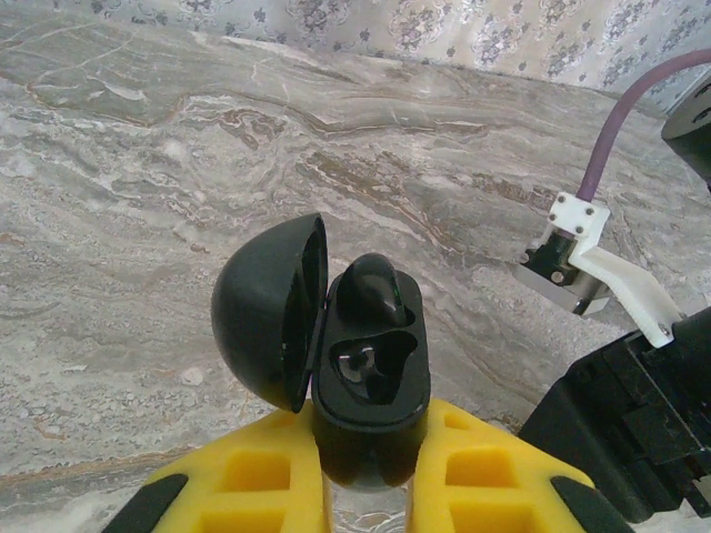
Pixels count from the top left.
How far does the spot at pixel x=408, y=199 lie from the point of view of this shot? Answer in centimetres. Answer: 36 cm from the camera.
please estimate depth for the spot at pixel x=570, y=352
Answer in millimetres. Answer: Maybe 320 mm.
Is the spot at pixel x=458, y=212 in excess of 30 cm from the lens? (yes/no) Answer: yes
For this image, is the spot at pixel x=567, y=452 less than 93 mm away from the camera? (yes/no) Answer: no
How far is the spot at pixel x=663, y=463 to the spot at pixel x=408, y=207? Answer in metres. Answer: Roughly 0.24 m in a straight line.
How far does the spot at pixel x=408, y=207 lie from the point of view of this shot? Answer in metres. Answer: It's about 0.36 m away.
